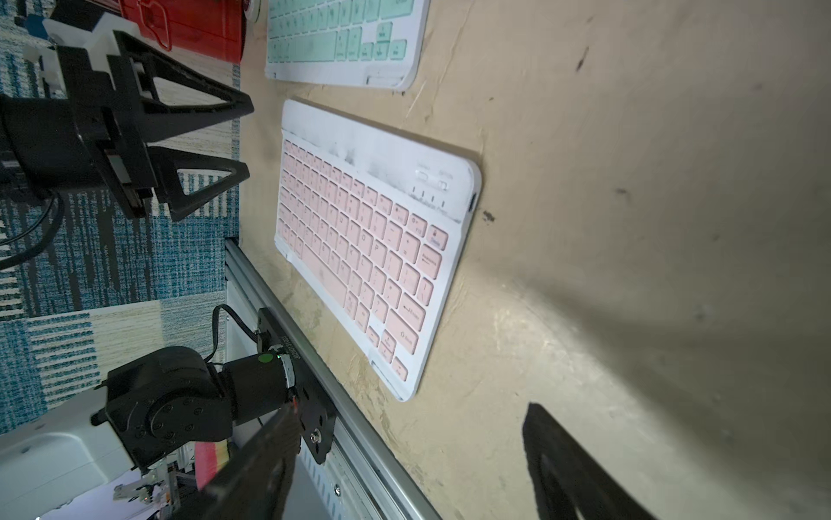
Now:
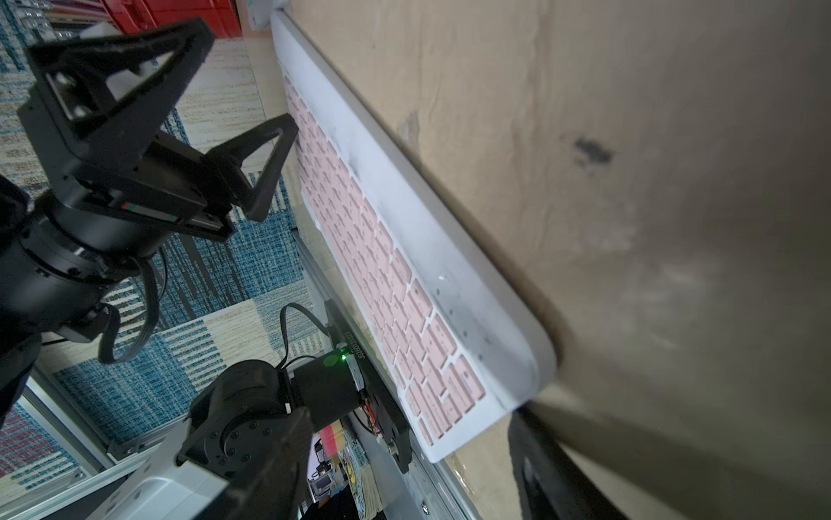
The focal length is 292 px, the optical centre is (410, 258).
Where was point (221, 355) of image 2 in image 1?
[98, 359]
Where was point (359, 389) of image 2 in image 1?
[288, 386]
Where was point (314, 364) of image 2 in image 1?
[249, 360]
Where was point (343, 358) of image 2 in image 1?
[278, 357]
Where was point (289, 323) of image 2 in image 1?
[193, 335]
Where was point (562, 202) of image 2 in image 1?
[475, 236]
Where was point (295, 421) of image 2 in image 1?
on the gripper
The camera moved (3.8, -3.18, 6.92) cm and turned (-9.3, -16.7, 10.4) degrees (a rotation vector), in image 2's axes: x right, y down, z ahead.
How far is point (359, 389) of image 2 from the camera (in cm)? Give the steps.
Same point in image 1: (288, 386)
Lens distortion: small, but non-square pixels can throw off triangulation
Depth ≈ 29.1 cm
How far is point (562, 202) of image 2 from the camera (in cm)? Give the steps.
Same point in image 1: (475, 236)
Lens distortion: small
With the camera's turn undone = (475, 236) rotated by (9.3, 16.7, -10.4) degrees = (566, 160)
Shift in y = 160 − 202 = -42 px
Pixels from centre = 160 − 258 = -98 px
Depth = (focal length × move down − pixels from centre × move ahead) ÷ shift = (292 × (-3.18) − (-98) × 6.92) ÷ (-42) = (-928.56 − (-678.16)) ÷ (-42) = -250.4 ÷ (-42) = 6.0 cm
